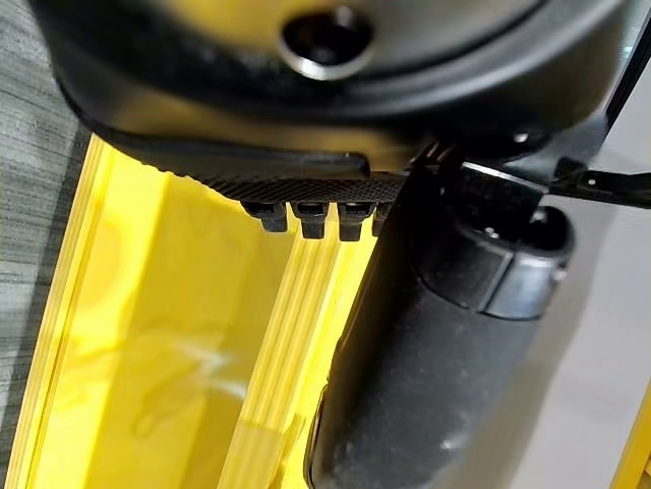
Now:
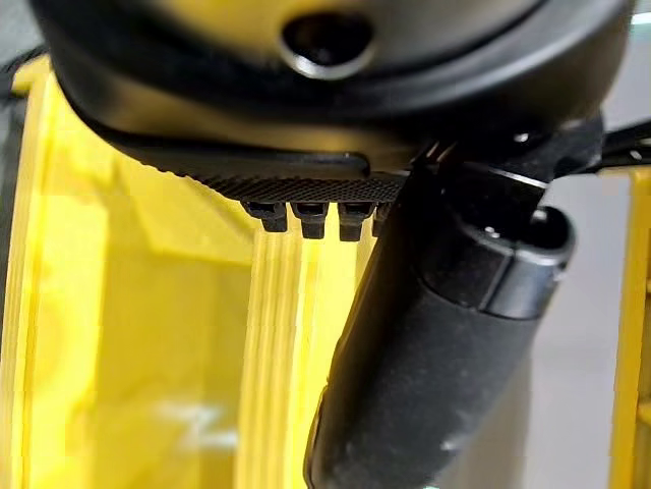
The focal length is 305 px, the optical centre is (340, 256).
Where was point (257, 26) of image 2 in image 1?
on the gripper
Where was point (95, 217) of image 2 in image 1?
hidden
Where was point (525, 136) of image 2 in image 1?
on the gripper
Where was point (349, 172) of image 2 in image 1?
on the gripper
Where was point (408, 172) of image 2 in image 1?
on the gripper
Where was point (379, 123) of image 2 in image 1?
on the gripper
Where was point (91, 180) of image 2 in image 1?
hidden
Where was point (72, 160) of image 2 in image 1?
hidden
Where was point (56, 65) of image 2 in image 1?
on the gripper
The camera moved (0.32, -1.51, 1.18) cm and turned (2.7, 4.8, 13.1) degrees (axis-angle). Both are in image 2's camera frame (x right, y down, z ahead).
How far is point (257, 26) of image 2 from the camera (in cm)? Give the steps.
Match in image 1: it moves with the camera, so can't triangulate
Depth by eye ~ 4.2 cm
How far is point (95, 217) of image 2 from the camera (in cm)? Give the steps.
Match in image 1: hidden, so can't triangulate
Depth by eye ~ 42.2 cm
